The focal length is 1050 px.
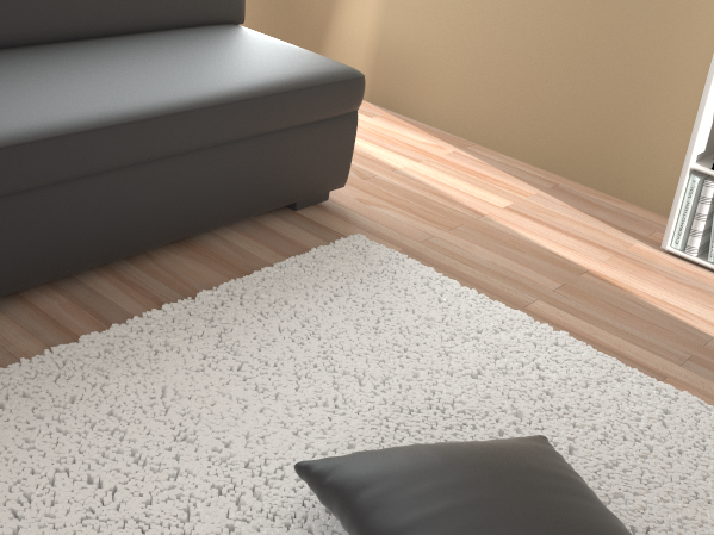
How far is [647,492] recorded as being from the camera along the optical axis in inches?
91.6

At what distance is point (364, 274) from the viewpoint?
297cm

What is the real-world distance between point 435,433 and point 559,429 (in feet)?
0.99

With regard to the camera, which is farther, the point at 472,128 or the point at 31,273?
the point at 472,128

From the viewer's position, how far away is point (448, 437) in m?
2.36

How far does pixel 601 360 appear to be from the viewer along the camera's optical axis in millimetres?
2782

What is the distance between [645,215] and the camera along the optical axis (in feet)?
12.8

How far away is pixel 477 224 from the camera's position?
353 centimetres

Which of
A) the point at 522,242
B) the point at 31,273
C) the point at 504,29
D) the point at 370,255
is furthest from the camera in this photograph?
the point at 504,29

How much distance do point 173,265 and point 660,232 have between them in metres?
1.77

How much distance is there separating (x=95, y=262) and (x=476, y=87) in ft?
6.72

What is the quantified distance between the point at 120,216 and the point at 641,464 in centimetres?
135

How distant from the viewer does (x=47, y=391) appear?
2220 millimetres

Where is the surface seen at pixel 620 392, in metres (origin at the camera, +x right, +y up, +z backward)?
(0.62, -0.29, -2.66)

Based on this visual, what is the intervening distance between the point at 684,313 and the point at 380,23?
1876mm

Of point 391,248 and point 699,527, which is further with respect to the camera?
point 391,248

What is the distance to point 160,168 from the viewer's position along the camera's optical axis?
272cm

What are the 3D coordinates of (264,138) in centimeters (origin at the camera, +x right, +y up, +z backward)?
(-27, 37, -303)

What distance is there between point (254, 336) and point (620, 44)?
1.98 metres

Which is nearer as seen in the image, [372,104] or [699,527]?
[699,527]

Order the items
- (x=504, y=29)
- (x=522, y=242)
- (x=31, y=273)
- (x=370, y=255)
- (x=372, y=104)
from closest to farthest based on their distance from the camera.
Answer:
1. (x=31, y=273)
2. (x=370, y=255)
3. (x=522, y=242)
4. (x=504, y=29)
5. (x=372, y=104)

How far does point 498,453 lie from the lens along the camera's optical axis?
6.68 feet

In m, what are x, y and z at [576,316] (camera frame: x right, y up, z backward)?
(0.61, -0.13, -3.06)
